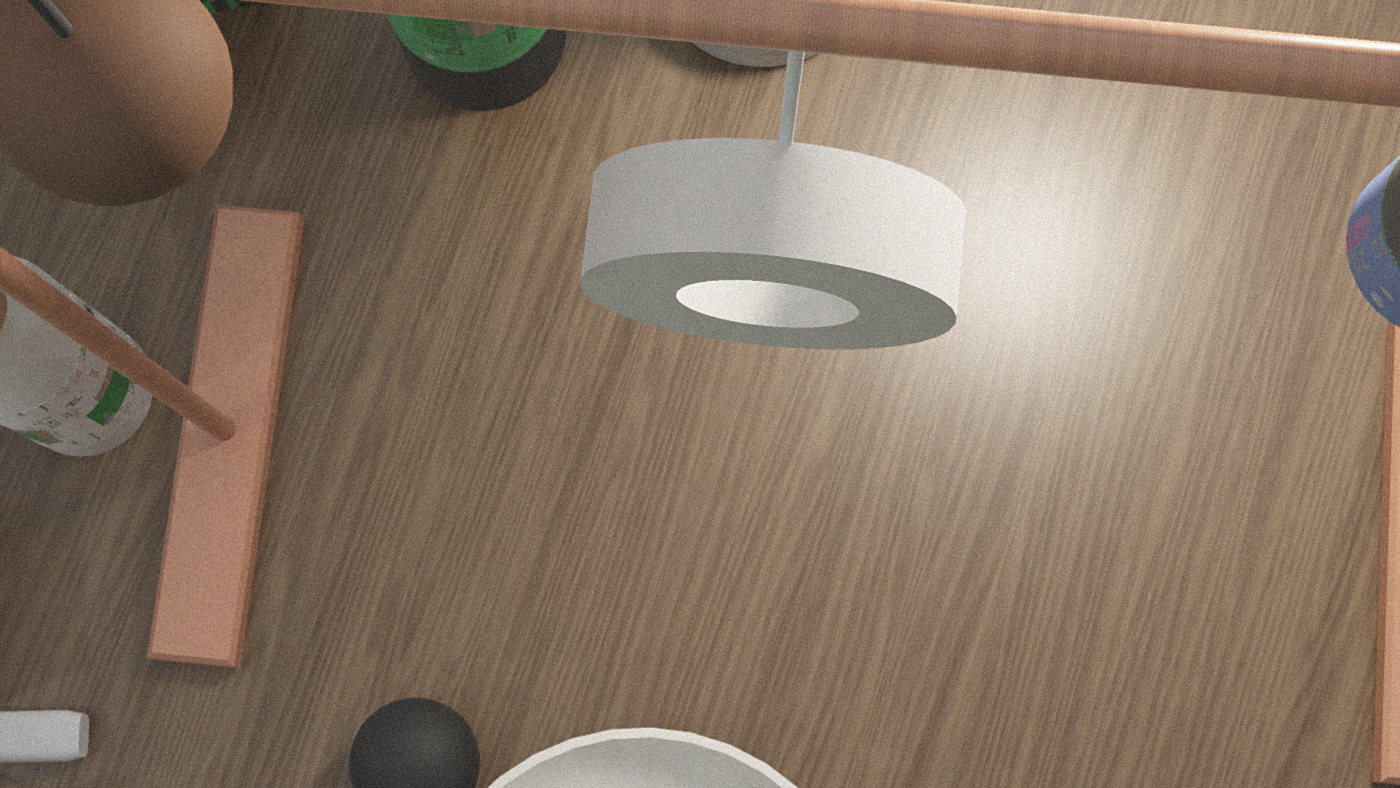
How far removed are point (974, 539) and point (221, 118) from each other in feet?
1.358

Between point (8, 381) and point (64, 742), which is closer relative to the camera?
point (8, 381)

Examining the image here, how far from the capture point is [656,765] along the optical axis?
0.645 meters

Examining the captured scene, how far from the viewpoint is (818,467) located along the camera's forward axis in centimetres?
68.3

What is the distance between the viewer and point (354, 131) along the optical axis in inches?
27.83

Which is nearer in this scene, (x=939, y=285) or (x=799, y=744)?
(x=939, y=285)

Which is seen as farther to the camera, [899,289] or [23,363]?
[23,363]

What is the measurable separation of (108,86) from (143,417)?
407mm

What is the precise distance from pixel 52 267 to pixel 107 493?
0.085m

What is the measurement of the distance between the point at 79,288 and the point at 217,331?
0.057m

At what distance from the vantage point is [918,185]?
0.320 m

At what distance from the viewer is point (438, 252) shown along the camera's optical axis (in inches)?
27.49

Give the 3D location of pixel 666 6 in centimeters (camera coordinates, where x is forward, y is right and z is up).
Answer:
(25.9, -0.4, 5.1)

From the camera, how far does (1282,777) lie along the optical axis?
662mm

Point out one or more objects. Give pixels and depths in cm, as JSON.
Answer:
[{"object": "ball", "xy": [112, 97], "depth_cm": 29.6}]

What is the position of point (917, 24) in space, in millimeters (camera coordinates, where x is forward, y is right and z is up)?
(258, 29, 49)

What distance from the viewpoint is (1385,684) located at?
0.657 m

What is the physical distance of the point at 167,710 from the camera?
66.8cm
